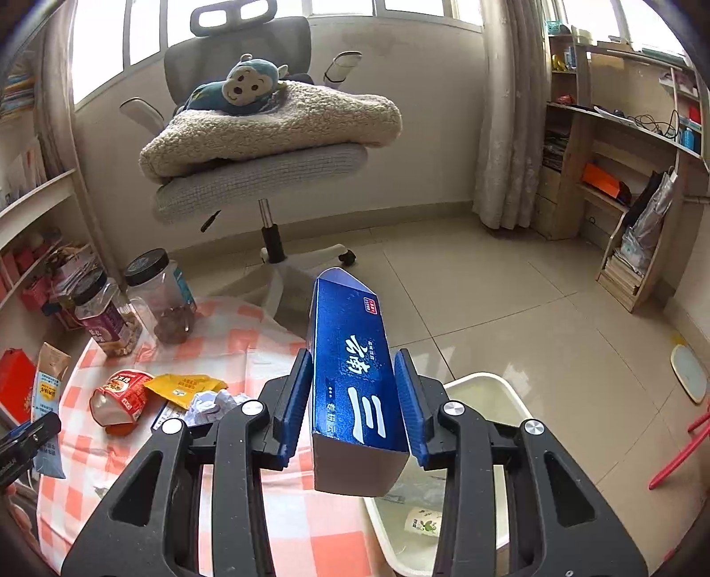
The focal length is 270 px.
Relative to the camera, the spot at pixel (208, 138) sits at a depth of 39 centimeters.
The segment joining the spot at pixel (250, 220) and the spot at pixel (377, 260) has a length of 64 centimeters.
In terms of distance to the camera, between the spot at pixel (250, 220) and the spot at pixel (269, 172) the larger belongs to the spot at pixel (250, 220).
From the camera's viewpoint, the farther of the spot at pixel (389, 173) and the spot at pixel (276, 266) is the spot at pixel (389, 173).
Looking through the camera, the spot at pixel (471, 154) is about 121 centimeters away.
